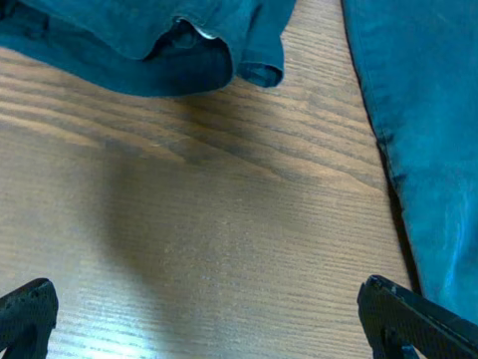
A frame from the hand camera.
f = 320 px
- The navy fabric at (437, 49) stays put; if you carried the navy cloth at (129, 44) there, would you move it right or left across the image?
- right
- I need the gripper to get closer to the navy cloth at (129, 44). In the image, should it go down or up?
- up
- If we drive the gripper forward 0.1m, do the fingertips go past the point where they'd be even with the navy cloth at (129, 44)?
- no
